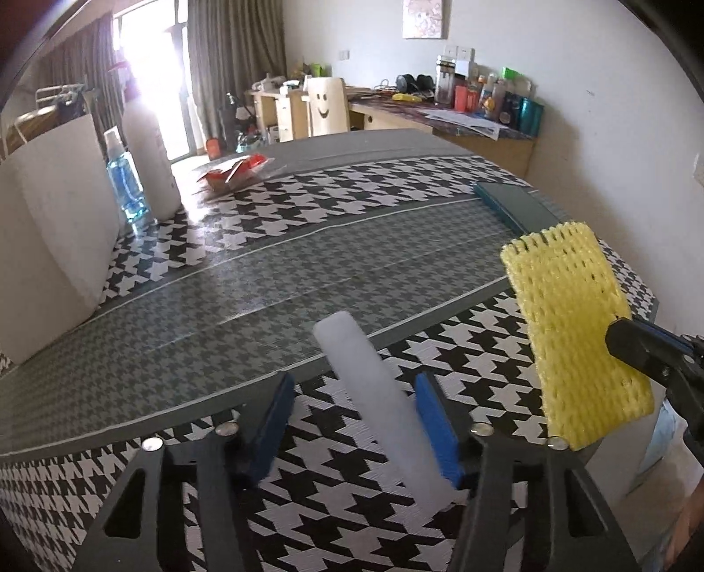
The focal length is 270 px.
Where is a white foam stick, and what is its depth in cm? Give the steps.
Pixel: (387, 410)
Endpoints: (366, 424), (408, 397)
Size in the image = √((408 − 366)² + (424 − 397)²) = 50 px
Physical size ≈ 2.2 cm
Depth = focal length × physical size / size in the image = 270 × 2.2 / 50 = 11.9 cm
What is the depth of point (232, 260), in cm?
18.4
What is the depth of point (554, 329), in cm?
9.8
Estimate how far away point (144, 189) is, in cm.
19.7
